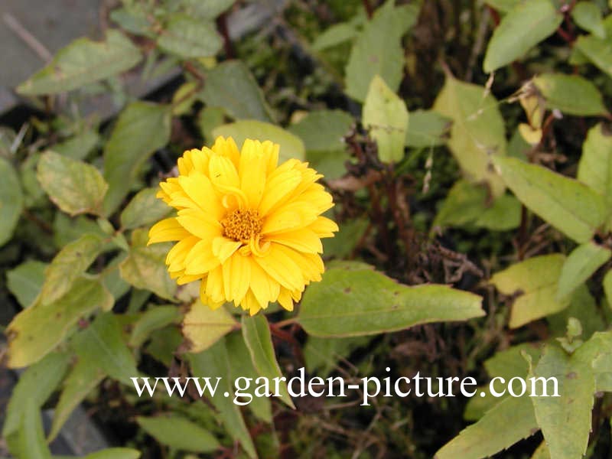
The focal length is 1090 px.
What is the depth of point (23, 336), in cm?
50.8
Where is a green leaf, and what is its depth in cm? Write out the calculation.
Pixel: (378, 303)
Edges: (301, 303), (480, 303)
Apparent size = 480 - 301 = 179 px
Physical size ≈ 7.7 cm
Depth = focal length × physical size / apparent size = 1090 × 7.7 / 179 = 46.9 cm
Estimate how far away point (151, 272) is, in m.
0.477
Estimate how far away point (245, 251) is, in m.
0.403
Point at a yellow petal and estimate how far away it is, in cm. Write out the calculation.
Pixel: (298, 240)
Edges: (267, 236), (322, 244)
Apparent size = √((322 - 267)² + (244 - 236)²) = 56 px
Physical size ≈ 2.1 cm
Depth = focal length × physical size / apparent size = 1090 × 2.1 / 56 = 40.9 cm
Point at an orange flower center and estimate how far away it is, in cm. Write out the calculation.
Pixel: (242, 225)
Edges: (223, 229), (261, 220)
Apparent size = √((261 - 223)² + (229 - 220)²) = 39 px
Physical size ≈ 1.5 cm
Depth = focal length × physical size / apparent size = 1090 × 1.5 / 39 = 41.9 cm
